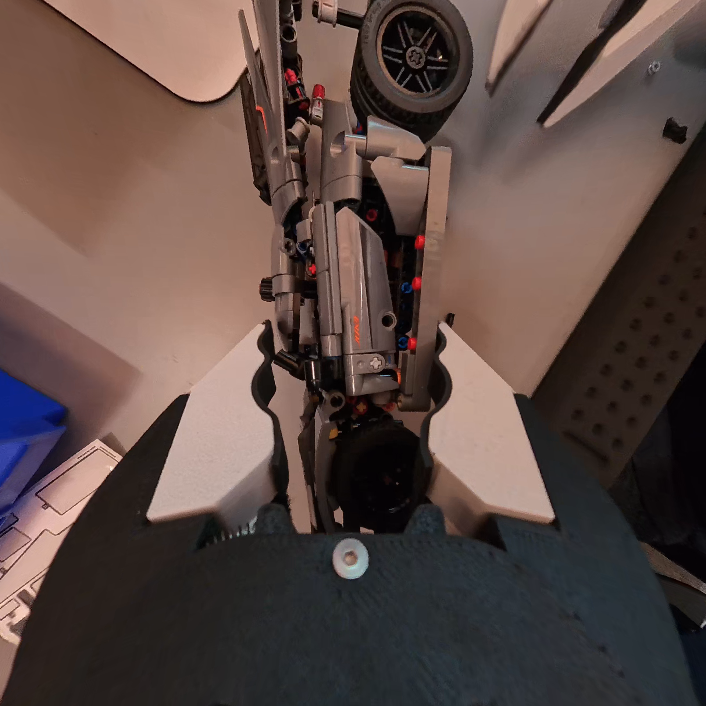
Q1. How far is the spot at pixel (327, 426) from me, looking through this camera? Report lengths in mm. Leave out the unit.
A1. 116

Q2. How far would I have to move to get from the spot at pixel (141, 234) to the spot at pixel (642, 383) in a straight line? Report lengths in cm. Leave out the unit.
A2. 40.3

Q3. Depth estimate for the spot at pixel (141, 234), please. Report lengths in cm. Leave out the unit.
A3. 21.0

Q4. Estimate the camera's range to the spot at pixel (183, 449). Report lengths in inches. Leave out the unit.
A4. 2.8

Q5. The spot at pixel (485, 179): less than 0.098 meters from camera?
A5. nope

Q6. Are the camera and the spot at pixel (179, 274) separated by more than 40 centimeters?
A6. nope

